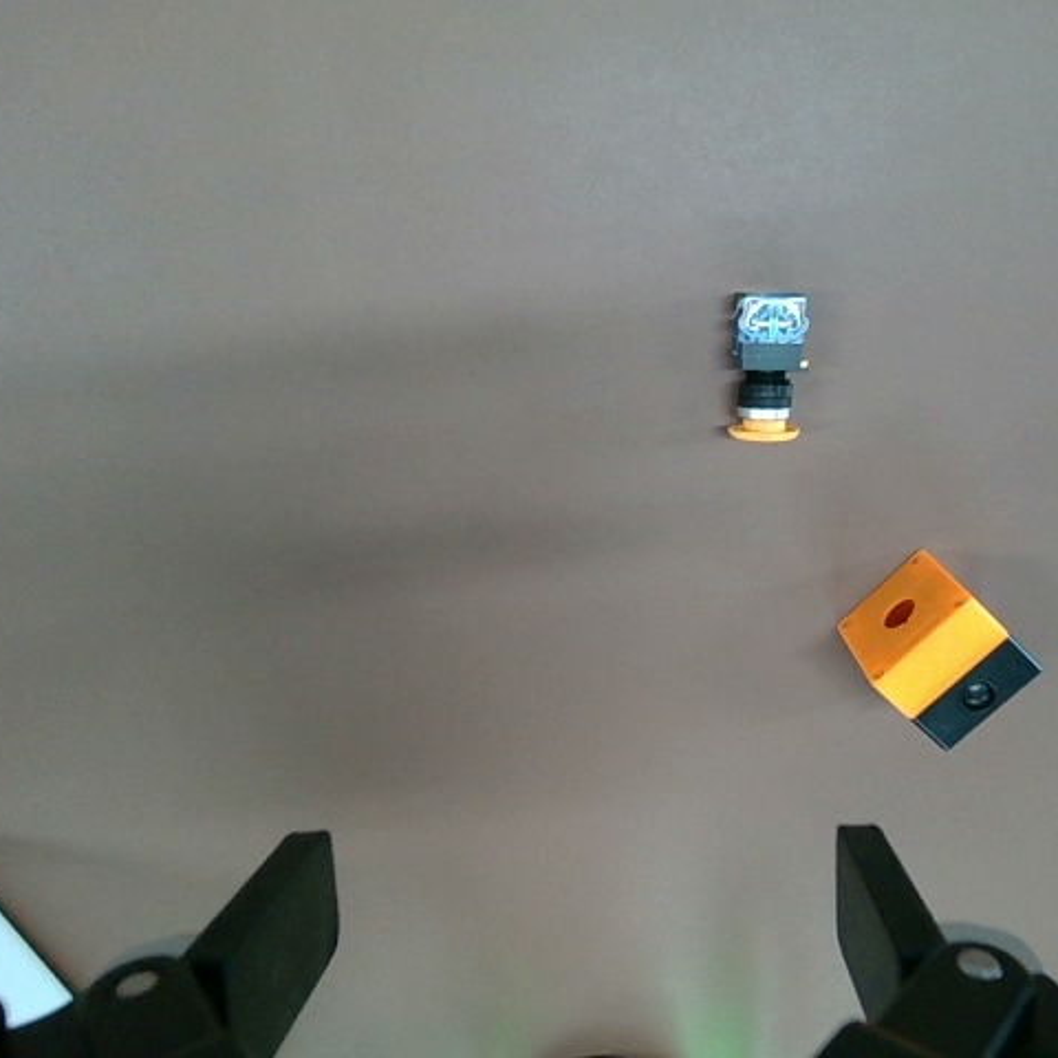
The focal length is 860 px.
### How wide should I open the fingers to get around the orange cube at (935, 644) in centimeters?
9.4

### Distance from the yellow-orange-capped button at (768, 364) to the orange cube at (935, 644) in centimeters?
17.2

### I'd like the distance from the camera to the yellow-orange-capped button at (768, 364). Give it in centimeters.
44.3

